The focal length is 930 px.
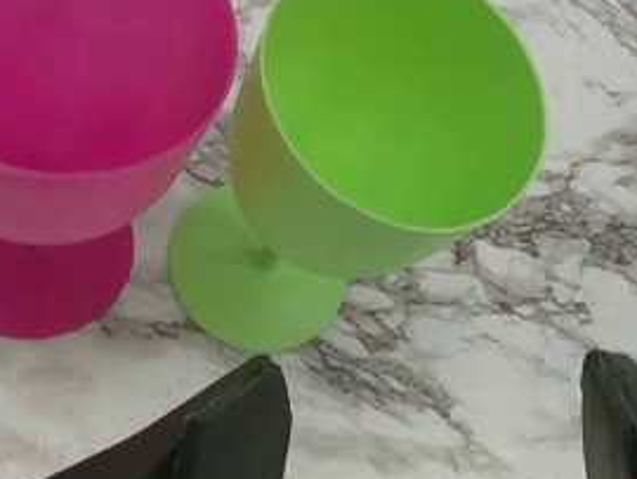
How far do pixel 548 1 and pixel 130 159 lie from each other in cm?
28.3

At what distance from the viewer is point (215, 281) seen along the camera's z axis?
0.386 metres

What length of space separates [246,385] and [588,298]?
344 mm

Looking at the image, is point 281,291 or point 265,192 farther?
point 281,291

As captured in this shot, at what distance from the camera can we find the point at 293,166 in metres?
0.234

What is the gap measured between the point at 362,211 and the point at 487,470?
0.675ft

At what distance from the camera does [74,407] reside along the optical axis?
1.175 ft

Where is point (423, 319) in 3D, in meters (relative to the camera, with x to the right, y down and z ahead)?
(0.047, 0.036, 0.411)

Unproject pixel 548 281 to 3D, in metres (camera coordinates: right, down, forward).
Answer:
(0.111, 0.021, 0.437)

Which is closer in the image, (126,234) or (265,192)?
(265,192)

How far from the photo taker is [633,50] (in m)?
0.504

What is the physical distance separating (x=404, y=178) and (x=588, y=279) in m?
0.165

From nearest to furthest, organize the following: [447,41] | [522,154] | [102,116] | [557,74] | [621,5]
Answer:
1. [522,154]
2. [447,41]
3. [102,116]
4. [557,74]
5. [621,5]

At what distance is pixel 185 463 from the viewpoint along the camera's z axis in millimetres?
101

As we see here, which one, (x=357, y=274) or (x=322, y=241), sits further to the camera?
(x=357, y=274)

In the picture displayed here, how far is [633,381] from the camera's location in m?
0.121

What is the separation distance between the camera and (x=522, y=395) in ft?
1.357

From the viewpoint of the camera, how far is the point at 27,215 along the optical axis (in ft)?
0.781

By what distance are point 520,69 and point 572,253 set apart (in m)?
0.200

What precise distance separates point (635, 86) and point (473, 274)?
162mm

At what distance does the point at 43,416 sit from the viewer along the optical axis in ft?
1.163

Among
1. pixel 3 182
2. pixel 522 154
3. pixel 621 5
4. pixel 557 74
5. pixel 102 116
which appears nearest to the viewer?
pixel 3 182

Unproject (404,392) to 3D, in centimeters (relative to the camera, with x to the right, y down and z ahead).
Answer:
(3.8, 6.6, 39.7)
